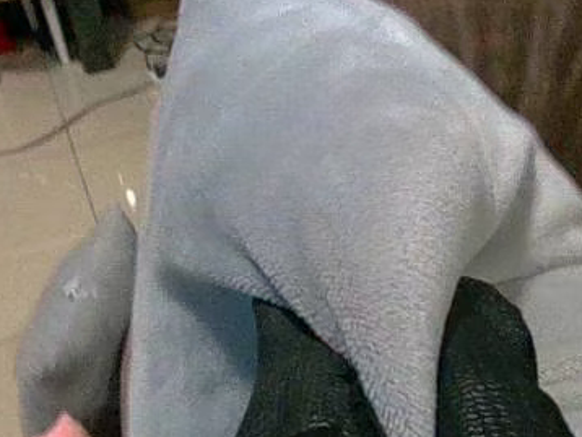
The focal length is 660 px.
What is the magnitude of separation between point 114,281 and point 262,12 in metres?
0.612

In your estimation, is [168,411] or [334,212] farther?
[168,411]

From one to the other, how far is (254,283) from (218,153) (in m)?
0.031

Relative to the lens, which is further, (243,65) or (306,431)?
(243,65)

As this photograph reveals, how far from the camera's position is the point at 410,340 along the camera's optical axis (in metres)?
0.065

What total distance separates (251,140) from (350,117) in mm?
21

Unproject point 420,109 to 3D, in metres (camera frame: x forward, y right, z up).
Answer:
(0.089, 0.017, 0.015)

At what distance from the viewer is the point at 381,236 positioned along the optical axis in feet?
0.234

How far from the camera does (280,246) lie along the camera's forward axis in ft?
0.271

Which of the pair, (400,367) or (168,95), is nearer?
(400,367)

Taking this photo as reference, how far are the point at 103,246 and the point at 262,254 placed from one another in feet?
2.285

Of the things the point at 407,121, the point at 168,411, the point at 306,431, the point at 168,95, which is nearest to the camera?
the point at 306,431

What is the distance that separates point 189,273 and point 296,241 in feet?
0.117

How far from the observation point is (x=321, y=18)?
5.18 inches

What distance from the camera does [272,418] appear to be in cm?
6.3

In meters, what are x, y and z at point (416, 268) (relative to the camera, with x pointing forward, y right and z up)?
(0.068, 0.013, -0.005)

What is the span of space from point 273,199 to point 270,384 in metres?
0.029

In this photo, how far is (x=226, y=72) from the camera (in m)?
0.134

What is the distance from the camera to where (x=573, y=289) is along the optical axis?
0.427 ft

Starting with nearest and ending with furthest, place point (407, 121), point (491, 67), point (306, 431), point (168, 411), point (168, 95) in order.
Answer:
point (306, 431) < point (407, 121) < point (168, 411) < point (168, 95) < point (491, 67)

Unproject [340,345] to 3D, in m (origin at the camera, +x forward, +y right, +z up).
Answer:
(0.069, 0.005, -0.013)

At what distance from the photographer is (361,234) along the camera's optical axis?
0.239 feet

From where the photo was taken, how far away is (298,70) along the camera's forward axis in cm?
11.4
